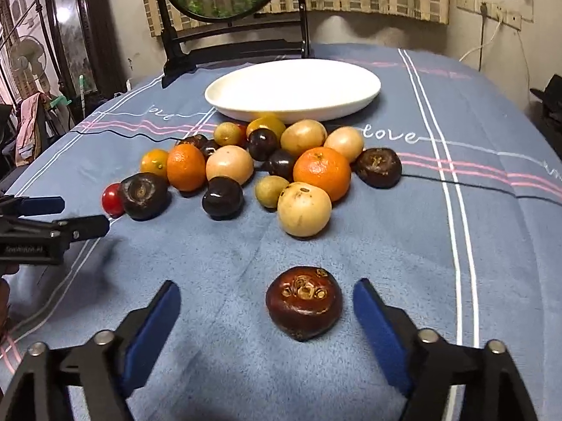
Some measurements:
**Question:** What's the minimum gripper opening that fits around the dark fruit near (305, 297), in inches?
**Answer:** 1.6 inches

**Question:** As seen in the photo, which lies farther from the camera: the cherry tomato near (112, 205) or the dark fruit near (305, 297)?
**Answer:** The cherry tomato

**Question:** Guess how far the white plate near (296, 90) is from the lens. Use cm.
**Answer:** 39.1 centimetres

